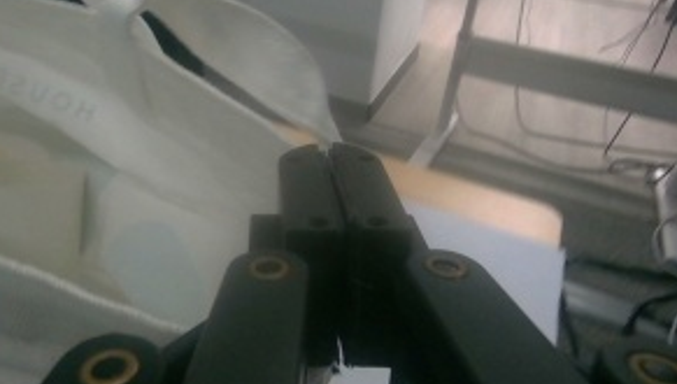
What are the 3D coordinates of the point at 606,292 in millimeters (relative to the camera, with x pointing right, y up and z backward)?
(695, -259, -1432)

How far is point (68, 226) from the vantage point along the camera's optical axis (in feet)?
0.622

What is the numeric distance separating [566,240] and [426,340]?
1630mm

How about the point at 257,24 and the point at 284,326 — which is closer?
the point at 284,326

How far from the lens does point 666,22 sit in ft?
10.604

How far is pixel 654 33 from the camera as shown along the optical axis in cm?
304.2

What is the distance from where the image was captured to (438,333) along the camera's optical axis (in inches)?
2.52

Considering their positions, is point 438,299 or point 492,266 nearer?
point 438,299

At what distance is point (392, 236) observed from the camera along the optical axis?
0.274 feet

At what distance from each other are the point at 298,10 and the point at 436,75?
0.824 m

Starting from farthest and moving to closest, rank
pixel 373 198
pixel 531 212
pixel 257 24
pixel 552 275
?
pixel 531 212, pixel 552 275, pixel 257 24, pixel 373 198

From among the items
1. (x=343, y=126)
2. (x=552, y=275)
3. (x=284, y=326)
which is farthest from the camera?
(x=343, y=126)

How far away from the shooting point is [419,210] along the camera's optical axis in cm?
52.2

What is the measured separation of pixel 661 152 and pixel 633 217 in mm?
464

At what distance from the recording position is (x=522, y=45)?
1695 millimetres

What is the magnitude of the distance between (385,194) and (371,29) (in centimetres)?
178.8

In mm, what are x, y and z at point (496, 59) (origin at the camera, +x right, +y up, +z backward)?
(519, 442, -1718)

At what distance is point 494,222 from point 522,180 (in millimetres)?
1307

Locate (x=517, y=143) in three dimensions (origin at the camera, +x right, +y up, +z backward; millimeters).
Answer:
(663, 187, -1970)

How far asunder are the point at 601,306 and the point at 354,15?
1163 mm

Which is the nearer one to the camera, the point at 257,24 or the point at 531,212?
the point at 257,24

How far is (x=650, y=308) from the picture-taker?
1.406 meters

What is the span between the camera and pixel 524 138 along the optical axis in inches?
78.58
